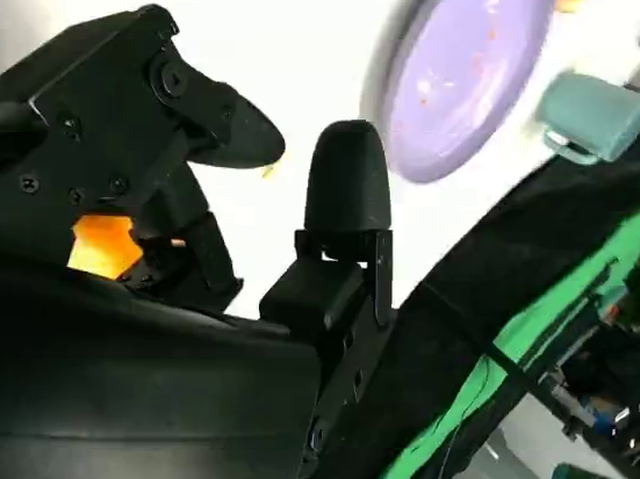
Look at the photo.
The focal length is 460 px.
straight-line distance the plate seen at column 458, row 69 to the spot at pixel column 464, row 57 (meters) = 0.010
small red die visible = no
the mug vs the spot at pixel column 565, row 252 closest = mug
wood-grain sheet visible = no
